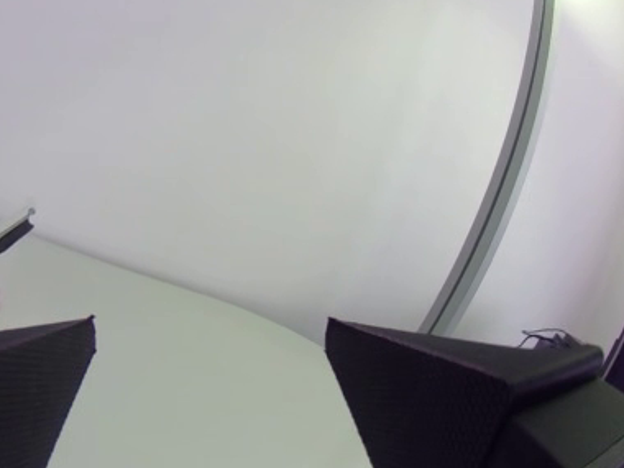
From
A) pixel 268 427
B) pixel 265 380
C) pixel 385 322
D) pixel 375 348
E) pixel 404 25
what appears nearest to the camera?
pixel 375 348

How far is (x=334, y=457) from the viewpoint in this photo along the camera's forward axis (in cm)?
47.7

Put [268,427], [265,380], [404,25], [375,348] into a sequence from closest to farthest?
[375,348], [268,427], [265,380], [404,25]

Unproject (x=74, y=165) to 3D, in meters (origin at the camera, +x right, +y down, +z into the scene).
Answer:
(-0.471, -0.144, 0.635)

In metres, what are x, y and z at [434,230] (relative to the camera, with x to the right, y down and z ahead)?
(0.321, -0.008, 0.938)

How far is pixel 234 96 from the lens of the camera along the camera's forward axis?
2.289 feet

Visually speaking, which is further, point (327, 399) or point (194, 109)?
point (194, 109)

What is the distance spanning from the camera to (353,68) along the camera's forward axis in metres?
0.754

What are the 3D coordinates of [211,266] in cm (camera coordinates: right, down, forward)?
(-21.8, 7.2, 79.0)

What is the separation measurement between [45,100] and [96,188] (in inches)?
8.63

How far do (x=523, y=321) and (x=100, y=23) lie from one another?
1.559 metres

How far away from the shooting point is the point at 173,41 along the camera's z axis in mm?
627

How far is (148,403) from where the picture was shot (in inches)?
16.11

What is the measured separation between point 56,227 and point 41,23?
450mm

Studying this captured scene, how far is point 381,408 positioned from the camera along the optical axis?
79mm

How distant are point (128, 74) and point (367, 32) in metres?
0.515

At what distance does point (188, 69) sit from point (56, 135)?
0.994ft

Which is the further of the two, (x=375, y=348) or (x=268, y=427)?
(x=268, y=427)

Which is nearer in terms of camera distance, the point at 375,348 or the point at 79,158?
the point at 375,348

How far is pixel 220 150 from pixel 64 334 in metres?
0.690

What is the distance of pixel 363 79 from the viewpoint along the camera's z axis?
768 mm

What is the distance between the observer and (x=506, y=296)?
114.4cm

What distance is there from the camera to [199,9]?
62.2cm
